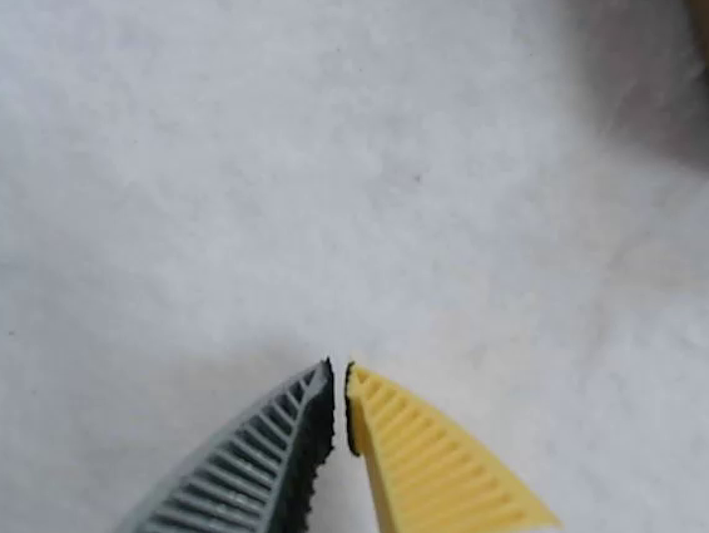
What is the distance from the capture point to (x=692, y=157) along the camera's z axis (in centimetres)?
16.0

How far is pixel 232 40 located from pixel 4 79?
0.07m

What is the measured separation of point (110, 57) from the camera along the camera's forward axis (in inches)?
7.09

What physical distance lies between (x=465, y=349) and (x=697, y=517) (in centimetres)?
7.4

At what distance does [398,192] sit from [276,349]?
5.8cm

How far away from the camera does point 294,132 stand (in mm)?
171

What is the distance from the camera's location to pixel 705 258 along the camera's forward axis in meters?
0.15

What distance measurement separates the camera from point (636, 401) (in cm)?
15.2

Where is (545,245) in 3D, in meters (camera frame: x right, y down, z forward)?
(0.054, -0.006, 0.160)

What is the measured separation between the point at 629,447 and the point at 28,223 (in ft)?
0.60

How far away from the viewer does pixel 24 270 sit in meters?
0.17

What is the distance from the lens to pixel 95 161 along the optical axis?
0.17 metres

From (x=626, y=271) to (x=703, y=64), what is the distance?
0.07m

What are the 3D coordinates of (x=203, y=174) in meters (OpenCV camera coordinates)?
(-0.045, -0.027, 0.172)

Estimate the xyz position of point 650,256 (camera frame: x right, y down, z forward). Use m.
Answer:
(0.083, -0.003, 0.157)

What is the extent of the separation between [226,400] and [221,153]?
73 millimetres

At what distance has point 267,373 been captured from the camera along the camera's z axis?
0.16m

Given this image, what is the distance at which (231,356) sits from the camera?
0.535 ft
